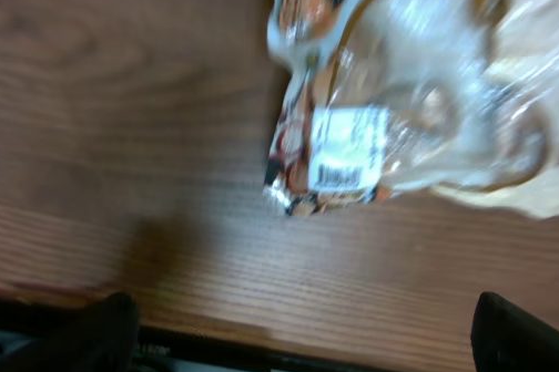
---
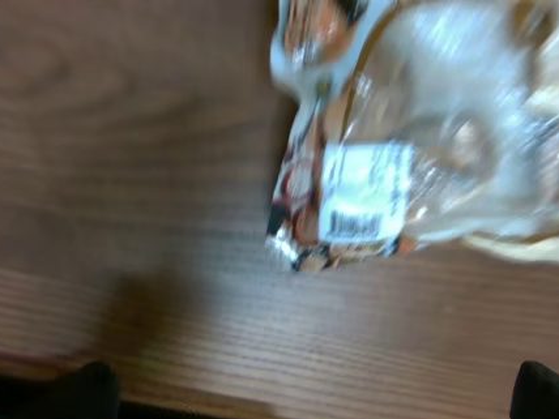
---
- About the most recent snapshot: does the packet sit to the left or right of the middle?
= right
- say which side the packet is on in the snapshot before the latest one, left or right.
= right
